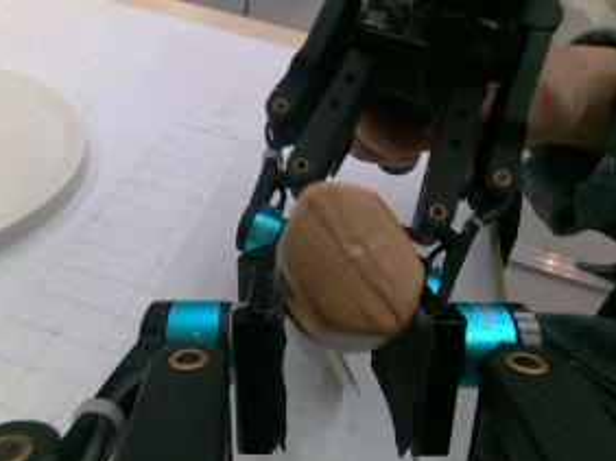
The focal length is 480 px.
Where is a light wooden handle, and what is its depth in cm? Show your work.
Pixel: (350, 267)
Endpoints: (348, 183), (352, 332)
Apparent span = √((352 - 348)² + (332 - 183)²) = 149 px
Actual span ≈ 2.6 cm
Depth = focal length · actual span / apparent span = 480 · 2.6 / 149 = 8.4 cm
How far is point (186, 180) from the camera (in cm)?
31.5
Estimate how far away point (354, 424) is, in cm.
21.3
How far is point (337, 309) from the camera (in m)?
0.08
